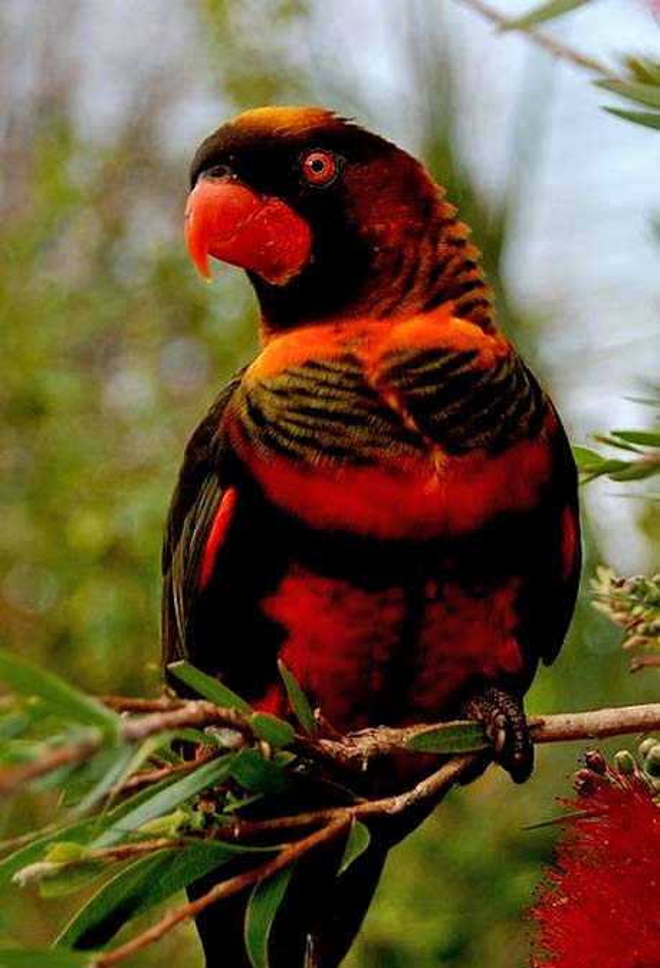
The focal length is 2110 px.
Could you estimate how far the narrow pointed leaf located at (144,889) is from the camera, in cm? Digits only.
42.2
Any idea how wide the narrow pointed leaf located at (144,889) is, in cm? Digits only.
0.9
